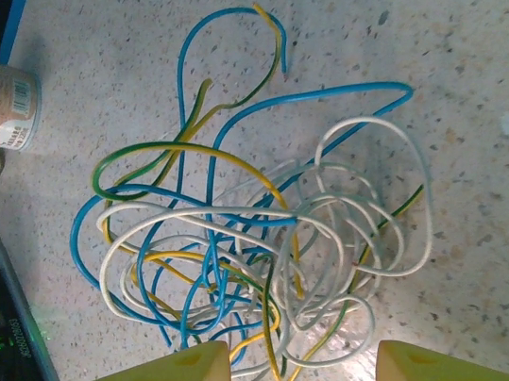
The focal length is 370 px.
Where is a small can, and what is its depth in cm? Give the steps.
Position in the image: (12, 106)
Opposite edges: (16, 69), (16, 150)
Apparent size = 150 − 69 = 81 px
Actual size ≈ 7.0 cm
Distance = focal length × actual size ÷ apparent size = 370 × 7.0 ÷ 81 = 32.0 cm
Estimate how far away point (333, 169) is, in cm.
14.7
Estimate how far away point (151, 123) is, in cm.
22.2
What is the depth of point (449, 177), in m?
0.121
